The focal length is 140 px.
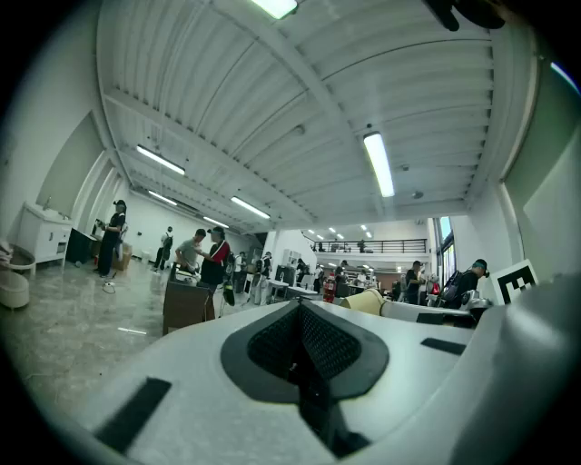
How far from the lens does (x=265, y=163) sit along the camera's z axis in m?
2.280

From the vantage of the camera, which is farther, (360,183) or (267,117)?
(360,183)

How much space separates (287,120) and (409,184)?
7.431ft

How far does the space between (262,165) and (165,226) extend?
4.384 metres

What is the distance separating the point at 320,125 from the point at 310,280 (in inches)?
141.98

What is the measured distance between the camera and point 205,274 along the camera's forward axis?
1.789m

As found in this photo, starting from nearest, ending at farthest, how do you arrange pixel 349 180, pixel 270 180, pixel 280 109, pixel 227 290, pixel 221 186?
pixel 280 109
pixel 227 290
pixel 349 180
pixel 270 180
pixel 221 186

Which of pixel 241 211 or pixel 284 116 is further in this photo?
pixel 241 211

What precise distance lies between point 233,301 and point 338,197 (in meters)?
2.810

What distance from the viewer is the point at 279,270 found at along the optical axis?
4116 mm

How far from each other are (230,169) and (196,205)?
326.5 cm

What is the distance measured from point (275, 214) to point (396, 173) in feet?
11.433

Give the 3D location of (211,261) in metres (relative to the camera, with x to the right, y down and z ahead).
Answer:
(-1.231, 0.429, 1.851)

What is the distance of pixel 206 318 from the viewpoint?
1.533 metres

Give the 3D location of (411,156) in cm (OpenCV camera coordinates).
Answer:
(165.6, -106.5, 142.1)

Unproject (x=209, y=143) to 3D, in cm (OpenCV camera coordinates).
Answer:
(-142.6, -151.9, 186.9)

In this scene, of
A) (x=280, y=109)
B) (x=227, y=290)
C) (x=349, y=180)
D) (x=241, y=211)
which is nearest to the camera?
(x=280, y=109)

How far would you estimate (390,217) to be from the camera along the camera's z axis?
8.944 feet

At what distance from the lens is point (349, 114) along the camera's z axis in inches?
47.23

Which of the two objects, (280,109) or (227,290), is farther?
(227,290)

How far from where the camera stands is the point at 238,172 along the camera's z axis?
2.326 m

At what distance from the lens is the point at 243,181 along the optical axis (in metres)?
2.886

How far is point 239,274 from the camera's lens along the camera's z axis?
4.458 metres
